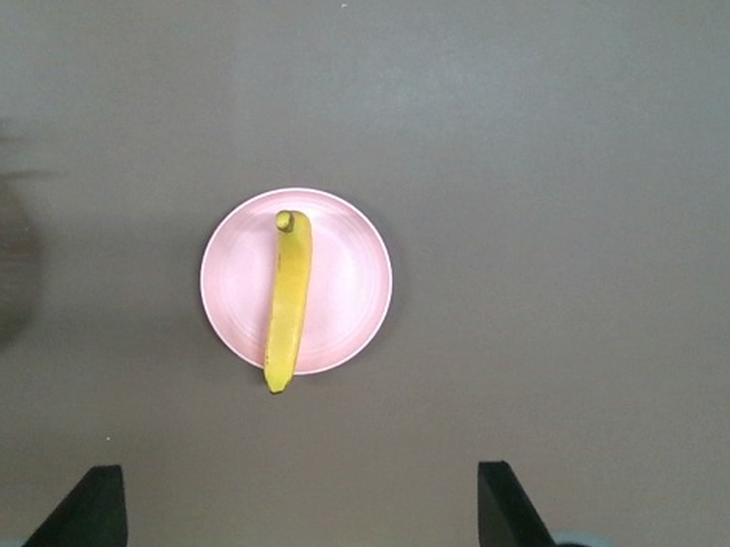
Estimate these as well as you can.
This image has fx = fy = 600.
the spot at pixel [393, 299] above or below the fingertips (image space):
above
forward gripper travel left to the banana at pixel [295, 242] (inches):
16.7
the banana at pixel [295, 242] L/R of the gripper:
left
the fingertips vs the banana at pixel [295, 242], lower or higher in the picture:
lower
